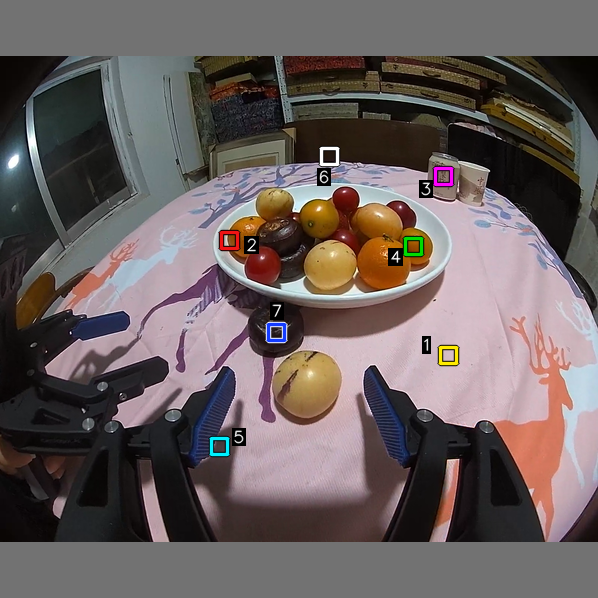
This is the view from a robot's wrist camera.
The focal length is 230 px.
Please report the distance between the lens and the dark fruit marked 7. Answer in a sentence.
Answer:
It's roughly 15.4 cm from the lens.
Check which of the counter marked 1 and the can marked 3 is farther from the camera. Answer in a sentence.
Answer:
The can is farther.
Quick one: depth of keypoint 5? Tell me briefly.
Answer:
12.1 cm, roughly.
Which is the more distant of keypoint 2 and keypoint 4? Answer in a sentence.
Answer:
My answer is keypoint 2.
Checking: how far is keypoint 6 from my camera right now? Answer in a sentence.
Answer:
That's 110.3 cm.
